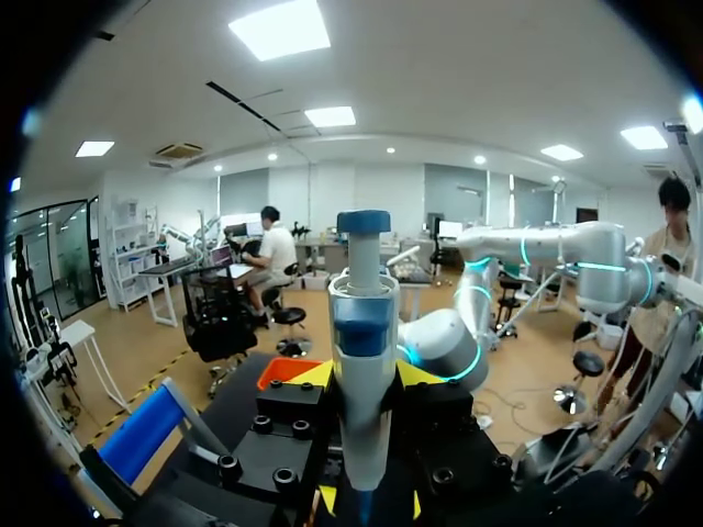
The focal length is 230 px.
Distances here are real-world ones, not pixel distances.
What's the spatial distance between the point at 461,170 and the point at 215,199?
About 653.6 cm, straight-line.

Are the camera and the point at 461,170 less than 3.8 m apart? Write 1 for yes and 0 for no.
0

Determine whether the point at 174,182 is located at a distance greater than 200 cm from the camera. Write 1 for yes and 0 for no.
1

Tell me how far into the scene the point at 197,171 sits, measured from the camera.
Around 408.2 cm.

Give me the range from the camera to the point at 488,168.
Depth: 451.2 cm.

